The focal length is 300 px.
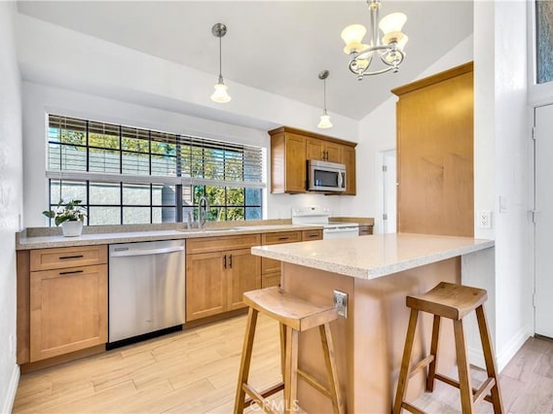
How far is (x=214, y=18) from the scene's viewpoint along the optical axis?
2.64 meters

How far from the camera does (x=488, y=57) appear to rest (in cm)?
202

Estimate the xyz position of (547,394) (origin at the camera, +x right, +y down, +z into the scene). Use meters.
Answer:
(1.64, 1.13, 1.79)

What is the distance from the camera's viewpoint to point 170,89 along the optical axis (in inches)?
115

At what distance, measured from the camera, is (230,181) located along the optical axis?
150 inches

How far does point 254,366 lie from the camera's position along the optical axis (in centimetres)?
213

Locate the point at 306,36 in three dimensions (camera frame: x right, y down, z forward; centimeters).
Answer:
(31, -180, 312)

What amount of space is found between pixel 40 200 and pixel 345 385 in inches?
111

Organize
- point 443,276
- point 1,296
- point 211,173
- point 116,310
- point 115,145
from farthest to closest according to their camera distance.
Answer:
1. point 211,173
2. point 115,145
3. point 116,310
4. point 443,276
5. point 1,296

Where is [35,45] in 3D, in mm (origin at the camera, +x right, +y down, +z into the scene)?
(-1847, -1242, 2266)

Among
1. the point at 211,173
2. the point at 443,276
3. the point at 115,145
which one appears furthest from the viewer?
the point at 211,173

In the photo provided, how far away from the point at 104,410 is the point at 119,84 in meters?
2.49

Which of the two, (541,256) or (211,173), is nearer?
(541,256)

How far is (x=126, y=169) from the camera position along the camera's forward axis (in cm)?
307

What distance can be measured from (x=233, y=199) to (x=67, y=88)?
6.71ft

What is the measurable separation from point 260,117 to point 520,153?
259cm

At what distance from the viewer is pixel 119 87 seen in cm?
266

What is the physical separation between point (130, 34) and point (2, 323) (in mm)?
2349

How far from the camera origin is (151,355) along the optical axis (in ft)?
7.62

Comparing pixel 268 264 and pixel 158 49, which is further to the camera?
pixel 268 264

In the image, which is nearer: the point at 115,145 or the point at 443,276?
the point at 443,276

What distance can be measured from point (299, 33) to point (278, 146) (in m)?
1.40

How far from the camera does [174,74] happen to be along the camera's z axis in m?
2.95
